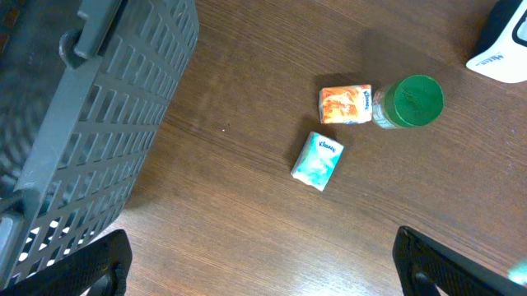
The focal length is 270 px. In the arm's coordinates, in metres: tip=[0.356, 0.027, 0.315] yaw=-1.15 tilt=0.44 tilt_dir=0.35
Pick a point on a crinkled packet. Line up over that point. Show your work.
Crinkled packet: pixel (315, 164)
Going straight down, the gripper lands at: (257, 167)
Offset right in the image ≈ 0.085 m
Offset up in the image ≈ 0.007 m
Image right, in the arm's axes = (cos(yaw), sin(yaw)) = (cos(-1.15), sin(-1.15)) = (0.408, -0.913)
Image up, in the arm's axes = (-sin(yaw), cos(yaw)) = (0.913, 0.408)
Move = offset right * image right + offset up * image up = 0.085 * (0.408, -0.913) + 0.007 * (0.913, 0.408) = (0.041, -0.075) m
Target = tip + move = (0.356, 0.027) + (0.041, -0.075) = (0.397, -0.048) m
Distance to move = sqrt(0.041^2 + (-0.075)^2) = 0.085 m
Lined up before the move (within 0.02 m)? 0.085 >= 0.02, so no
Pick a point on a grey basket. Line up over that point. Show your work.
Grey basket: pixel (72, 165)
Going straight down, the gripper lands at: (257, 167)
Offset right in the image ≈ -0.139 m
Offset up in the image ≈ 0.018 m
Image right, in the arm's axes = (cos(yaw), sin(yaw)) = (cos(-1.15), sin(-1.15)) = (0.408, -0.913)
Image up, in the arm's axes = (-sin(yaw), cos(yaw)) = (0.913, 0.408)
Move = offset right * image right + offset up * image up = -0.139 * (0.408, -0.913) + 0.018 * (0.913, 0.408) = (-0.040, 0.134) m
Target = tip + move = (0.356, 0.027) + (-0.040, 0.134) = (0.316, 0.161) m
Distance to move = sqrt((-0.040)^2 + 0.134^2) = 0.140 m
Lined up before the move (within 0.02 m)? 0.140 >= 0.02, so no
